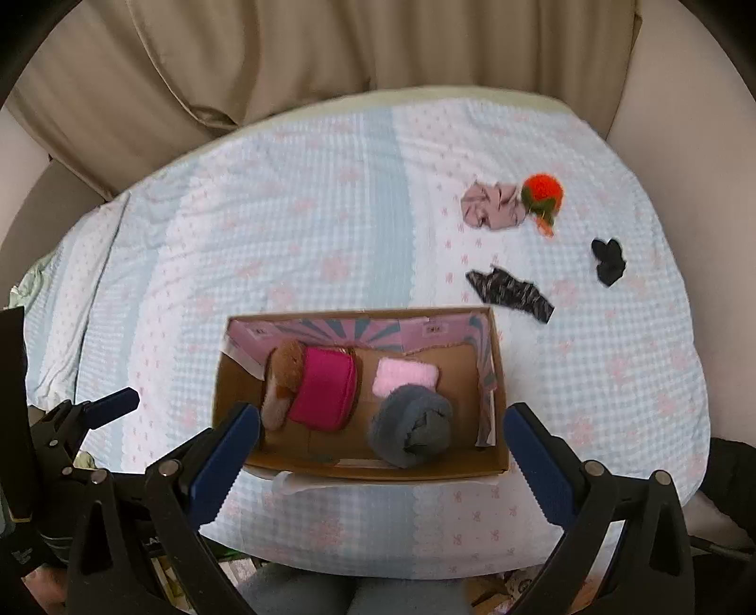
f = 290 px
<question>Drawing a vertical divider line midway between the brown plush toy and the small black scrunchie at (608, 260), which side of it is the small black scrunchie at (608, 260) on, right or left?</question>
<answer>right</answer>
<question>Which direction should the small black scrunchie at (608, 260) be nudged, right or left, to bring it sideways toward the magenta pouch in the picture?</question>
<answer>left</answer>
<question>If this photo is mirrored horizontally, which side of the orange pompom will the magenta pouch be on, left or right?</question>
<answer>right</answer>
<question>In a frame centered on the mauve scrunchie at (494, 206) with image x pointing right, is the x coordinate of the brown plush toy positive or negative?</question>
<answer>negative</answer>
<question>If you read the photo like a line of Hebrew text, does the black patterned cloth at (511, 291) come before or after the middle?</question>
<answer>before</answer>
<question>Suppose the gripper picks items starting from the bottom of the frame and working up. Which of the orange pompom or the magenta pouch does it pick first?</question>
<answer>the magenta pouch</answer>
